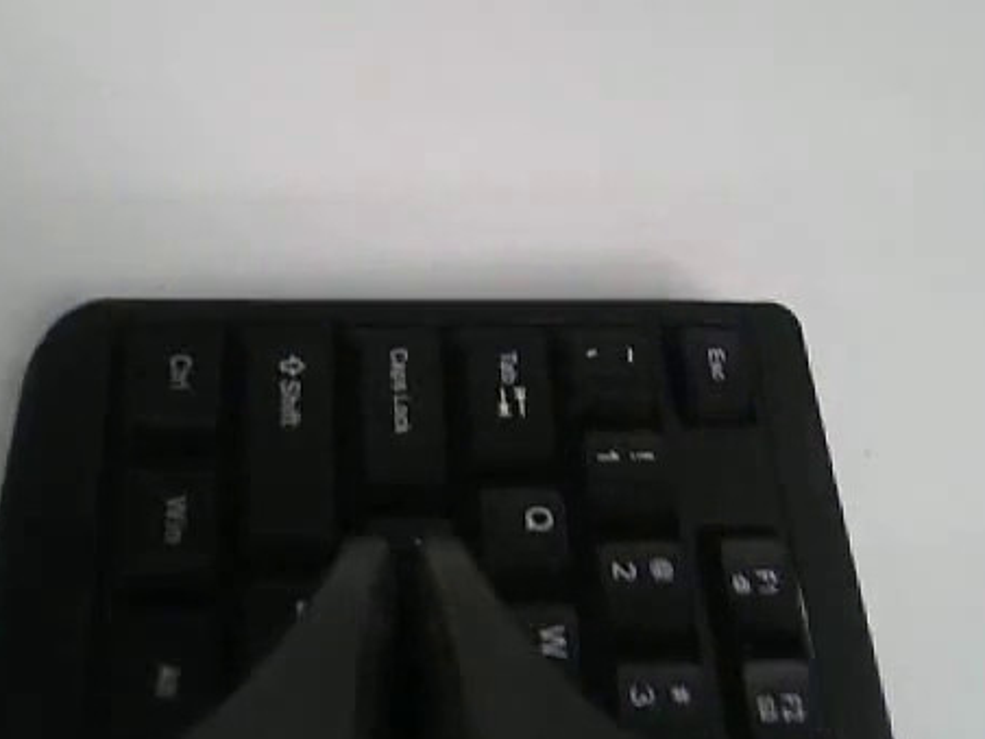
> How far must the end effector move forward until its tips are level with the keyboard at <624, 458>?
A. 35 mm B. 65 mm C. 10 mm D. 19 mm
B
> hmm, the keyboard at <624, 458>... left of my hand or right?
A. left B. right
B
